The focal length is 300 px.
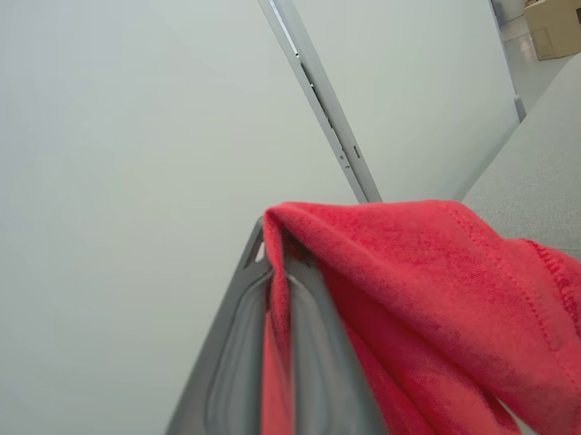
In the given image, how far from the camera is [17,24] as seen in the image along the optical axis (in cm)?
36.9

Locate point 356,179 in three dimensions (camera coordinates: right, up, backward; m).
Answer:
(0.165, 0.097, -0.761)

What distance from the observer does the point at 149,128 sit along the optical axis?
484mm

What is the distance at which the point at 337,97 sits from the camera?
2.380ft

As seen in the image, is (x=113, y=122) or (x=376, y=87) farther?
(x=376, y=87)

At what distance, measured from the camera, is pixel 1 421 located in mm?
385

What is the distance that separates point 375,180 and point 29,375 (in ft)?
2.630

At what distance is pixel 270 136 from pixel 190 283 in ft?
1.108

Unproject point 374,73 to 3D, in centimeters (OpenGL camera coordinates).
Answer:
(22.0, 38.1, -78.1)

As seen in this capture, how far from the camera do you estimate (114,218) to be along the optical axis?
1.511ft

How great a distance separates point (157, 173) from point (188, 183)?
0.057m

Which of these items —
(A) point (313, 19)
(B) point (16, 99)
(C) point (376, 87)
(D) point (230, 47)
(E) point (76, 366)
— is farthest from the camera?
(C) point (376, 87)

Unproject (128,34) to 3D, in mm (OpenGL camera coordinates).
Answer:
(-268, 305, -454)

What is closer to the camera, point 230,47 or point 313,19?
point 230,47

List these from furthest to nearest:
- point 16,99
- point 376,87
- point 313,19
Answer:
point 376,87
point 313,19
point 16,99

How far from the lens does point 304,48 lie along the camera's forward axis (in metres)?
0.669

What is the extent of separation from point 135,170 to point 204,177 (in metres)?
0.120

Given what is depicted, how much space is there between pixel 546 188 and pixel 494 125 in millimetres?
692

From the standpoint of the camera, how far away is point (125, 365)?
479 millimetres

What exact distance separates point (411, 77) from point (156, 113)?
0.717 metres

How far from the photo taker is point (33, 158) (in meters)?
0.392

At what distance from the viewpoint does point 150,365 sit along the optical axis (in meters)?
0.500

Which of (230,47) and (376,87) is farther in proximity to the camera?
(376,87)
